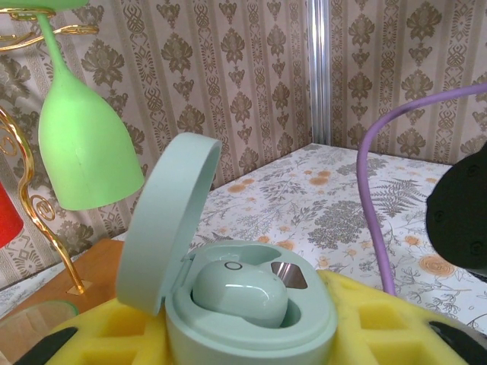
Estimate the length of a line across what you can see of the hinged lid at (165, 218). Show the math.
Actual size ~ 3.7 cm
Endpoints: (132, 305), (198, 135)
Apparent size = sqrt((198 - 132)**2 + (305 - 135)**2) = 182 px
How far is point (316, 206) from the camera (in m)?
0.556
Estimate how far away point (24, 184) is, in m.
0.335
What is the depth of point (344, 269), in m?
0.397
